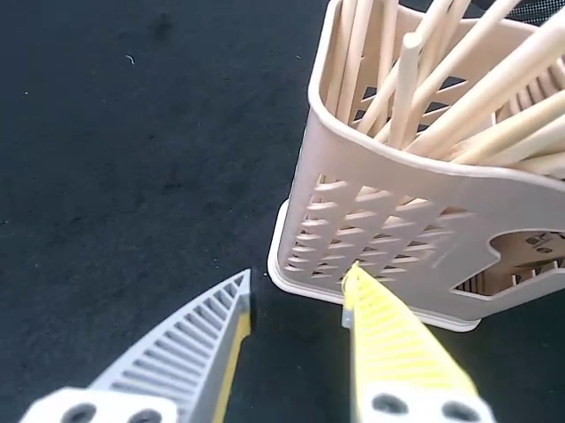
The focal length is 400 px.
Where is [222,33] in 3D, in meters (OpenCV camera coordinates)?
(-0.041, -0.142, 0.331)

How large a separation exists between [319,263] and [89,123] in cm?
19.0

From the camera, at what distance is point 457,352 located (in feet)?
0.818

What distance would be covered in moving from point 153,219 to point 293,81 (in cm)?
15.6

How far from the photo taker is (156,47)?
316 mm

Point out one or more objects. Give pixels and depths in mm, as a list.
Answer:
- basket [380,239]: 171 mm

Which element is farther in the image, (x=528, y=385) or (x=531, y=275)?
(x=528, y=385)

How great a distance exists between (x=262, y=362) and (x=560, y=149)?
0.599 feet

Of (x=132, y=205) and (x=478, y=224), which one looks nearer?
(x=478, y=224)

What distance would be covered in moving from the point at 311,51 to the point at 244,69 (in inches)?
2.39

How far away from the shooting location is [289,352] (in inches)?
9.31

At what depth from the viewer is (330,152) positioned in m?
0.129

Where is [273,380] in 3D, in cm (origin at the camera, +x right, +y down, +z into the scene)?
(0.0, 10.0, 22.9)

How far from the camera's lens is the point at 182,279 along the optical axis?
24.6 cm

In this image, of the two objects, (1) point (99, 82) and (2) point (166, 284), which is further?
(1) point (99, 82)

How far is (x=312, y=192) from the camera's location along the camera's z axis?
153 millimetres

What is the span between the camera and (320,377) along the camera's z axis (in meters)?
0.233

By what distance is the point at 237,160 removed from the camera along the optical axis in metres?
0.284
